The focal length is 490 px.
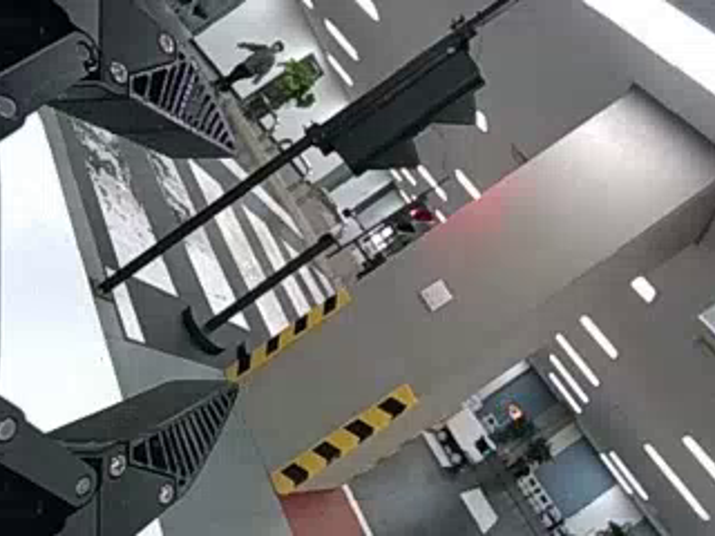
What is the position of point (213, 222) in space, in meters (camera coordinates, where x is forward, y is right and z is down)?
(4.324, -1.229, -0.397)

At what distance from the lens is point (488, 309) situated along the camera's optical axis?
2.303 m

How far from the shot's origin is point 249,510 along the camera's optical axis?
2094 millimetres

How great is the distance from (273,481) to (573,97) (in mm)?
2973

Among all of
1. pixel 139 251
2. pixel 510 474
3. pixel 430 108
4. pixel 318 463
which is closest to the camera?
pixel 430 108

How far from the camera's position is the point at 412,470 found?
4.993 metres

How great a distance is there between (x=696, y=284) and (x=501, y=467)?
269.82 inches

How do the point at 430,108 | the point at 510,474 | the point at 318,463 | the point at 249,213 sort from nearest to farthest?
the point at 430,108, the point at 318,463, the point at 249,213, the point at 510,474

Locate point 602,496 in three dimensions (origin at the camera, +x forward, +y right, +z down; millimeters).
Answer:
(9224, 4886, 4589)

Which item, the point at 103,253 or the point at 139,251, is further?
the point at 139,251

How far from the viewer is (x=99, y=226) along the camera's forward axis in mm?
2574

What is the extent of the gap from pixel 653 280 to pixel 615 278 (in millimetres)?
1498

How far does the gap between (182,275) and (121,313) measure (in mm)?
851

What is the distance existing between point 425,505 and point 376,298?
291.7cm

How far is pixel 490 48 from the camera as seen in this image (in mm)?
3926

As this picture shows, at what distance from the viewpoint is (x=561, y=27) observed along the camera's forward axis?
2799mm

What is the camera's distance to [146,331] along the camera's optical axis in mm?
2336

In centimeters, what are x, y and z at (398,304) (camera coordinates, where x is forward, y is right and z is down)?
(249.0, 21.7, 18.9)

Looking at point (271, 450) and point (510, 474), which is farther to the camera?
point (510, 474)

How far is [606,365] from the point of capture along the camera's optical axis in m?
6.572

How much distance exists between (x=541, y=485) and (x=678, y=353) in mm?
6348

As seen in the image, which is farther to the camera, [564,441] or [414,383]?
[564,441]

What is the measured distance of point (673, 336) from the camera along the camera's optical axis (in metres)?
3.987
